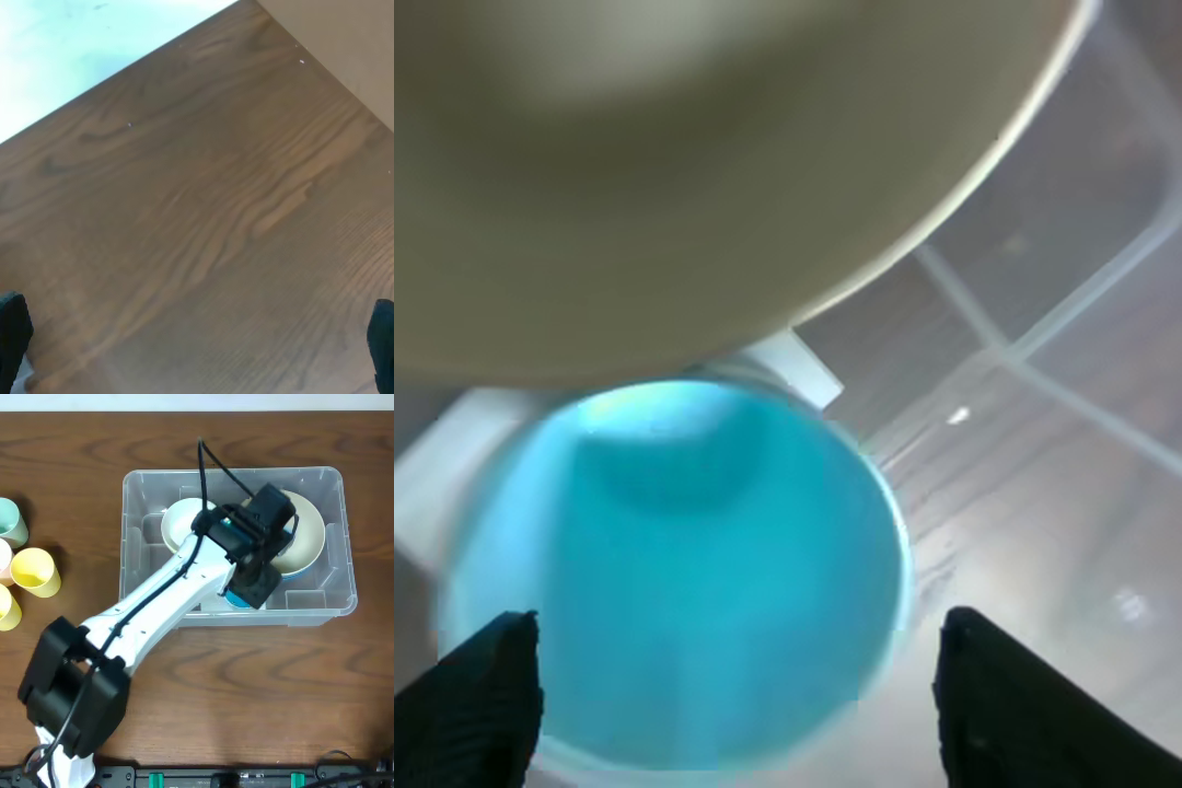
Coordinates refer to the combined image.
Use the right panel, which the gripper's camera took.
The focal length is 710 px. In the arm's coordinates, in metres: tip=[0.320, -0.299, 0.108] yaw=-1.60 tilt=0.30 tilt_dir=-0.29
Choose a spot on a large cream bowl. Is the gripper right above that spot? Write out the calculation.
Large cream bowl: pixel (565, 152)
Spot straight below the gripper: (688, 452)
Error right in the image ≈ -0.029 m
Error up in the image ≈ 0.076 m
Image right, in the arm's axes = (cos(yaw), sin(yaw)) = (cos(-1.60), sin(-1.60)) = (-0.029, -1.000)
Image up, in the arm's axes = (-sin(yaw), cos(yaw)) = (1.000, -0.029)
Move = error right × image right + error up × image up = -0.029 × (-0.029, -1.000) + 0.076 × (1.000, -0.029) = (0.077, 0.027) m
Target = tip + move = (0.320, -0.299) + (0.077, 0.027) = (0.397, -0.272) m
Length of the move = √(0.077² + 0.027²) = 0.082 m
Lined up (within 0.02 m)? 0.082 ≥ 0.02, so no
